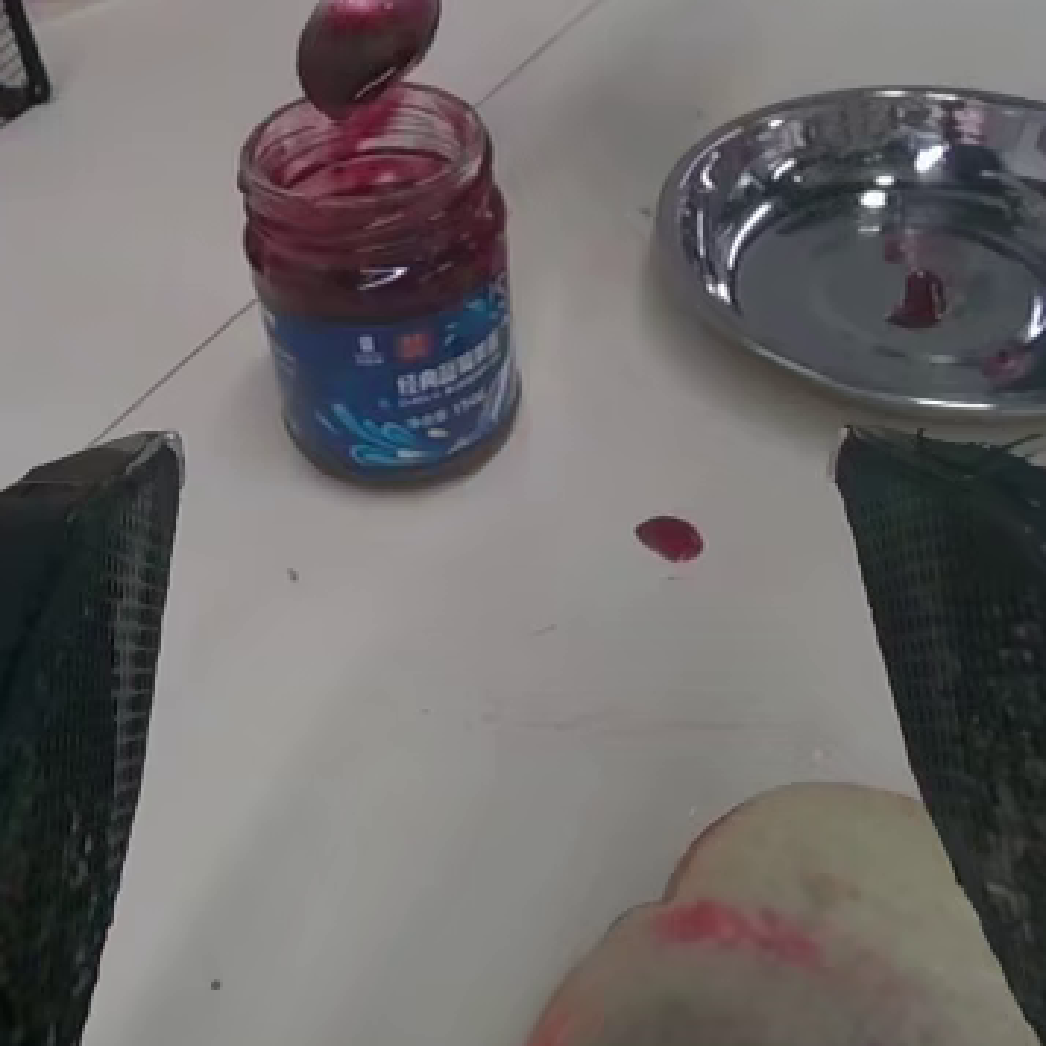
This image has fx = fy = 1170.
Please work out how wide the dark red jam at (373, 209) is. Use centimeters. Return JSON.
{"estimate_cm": 5}
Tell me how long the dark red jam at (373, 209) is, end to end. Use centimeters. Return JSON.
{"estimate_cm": 8}
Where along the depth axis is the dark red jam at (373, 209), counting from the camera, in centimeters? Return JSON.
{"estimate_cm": 23}
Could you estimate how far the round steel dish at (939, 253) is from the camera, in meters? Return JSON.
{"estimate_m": 0.31}
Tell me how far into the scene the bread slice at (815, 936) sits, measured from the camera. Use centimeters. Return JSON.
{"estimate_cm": 18}
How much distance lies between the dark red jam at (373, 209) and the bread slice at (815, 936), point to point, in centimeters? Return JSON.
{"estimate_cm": 15}
